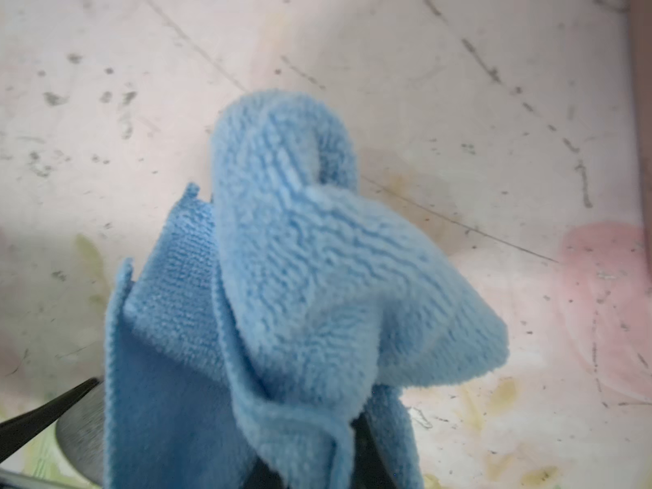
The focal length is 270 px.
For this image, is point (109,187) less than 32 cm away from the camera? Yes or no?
Yes.
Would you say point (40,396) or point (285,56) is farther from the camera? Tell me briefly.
Looks like point (40,396).
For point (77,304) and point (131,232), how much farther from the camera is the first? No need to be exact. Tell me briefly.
By about 2 cm.
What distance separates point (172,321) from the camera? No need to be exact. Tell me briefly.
It's 8 cm away.
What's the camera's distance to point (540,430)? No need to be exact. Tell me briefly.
15 cm.
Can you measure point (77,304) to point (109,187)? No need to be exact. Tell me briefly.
~9 cm
